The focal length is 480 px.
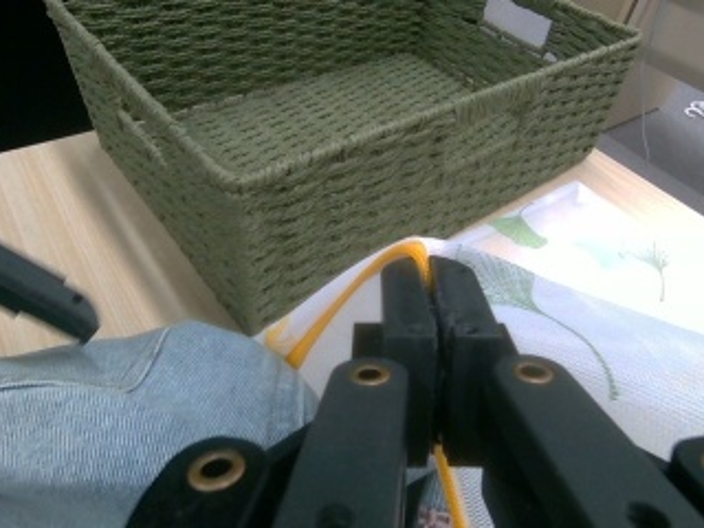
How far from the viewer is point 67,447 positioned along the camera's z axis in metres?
0.14

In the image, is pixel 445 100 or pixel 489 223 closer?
pixel 489 223

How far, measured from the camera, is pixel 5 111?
2.178 ft

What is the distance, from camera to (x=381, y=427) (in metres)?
0.06

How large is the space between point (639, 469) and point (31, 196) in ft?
1.39

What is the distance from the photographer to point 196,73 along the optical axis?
0.43 metres

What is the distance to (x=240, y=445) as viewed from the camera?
6.1 centimetres

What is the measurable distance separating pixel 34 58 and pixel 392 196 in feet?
2.00

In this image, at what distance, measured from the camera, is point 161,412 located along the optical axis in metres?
0.15

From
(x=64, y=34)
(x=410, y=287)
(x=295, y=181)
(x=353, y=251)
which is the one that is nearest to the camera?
(x=410, y=287)

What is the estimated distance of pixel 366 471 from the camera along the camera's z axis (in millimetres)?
52

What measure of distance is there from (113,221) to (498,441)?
0.35 meters

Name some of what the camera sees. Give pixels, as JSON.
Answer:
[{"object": "yellow-trimmed leaf-print bag", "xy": [575, 320]}]

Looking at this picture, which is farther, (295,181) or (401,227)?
(401,227)

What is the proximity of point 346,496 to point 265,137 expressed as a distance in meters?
0.41

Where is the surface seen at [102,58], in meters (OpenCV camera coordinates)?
(-0.140, -0.116, 0.276)

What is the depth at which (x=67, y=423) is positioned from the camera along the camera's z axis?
14.5 cm

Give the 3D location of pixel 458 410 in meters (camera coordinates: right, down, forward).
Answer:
(0.018, 0.025, 0.079)
